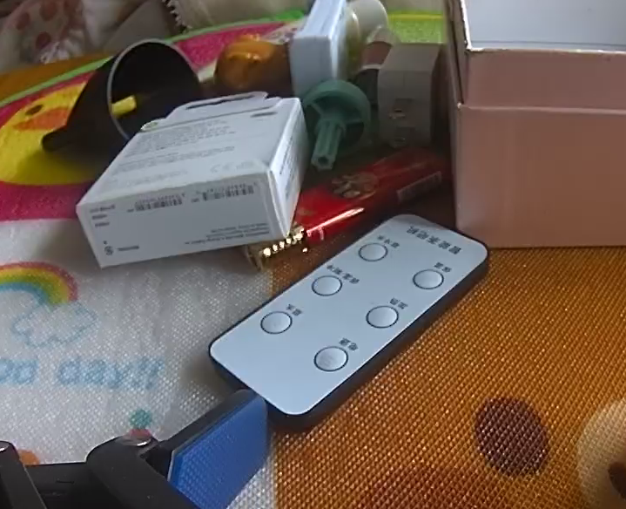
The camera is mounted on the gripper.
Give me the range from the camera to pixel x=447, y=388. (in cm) 16.4 cm.
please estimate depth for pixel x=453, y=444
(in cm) 15.0 cm.
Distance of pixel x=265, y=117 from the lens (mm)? 232 mm.
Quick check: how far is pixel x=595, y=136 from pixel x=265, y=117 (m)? 0.115 m.
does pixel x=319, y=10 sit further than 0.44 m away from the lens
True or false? False.
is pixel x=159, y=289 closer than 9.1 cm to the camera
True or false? False.
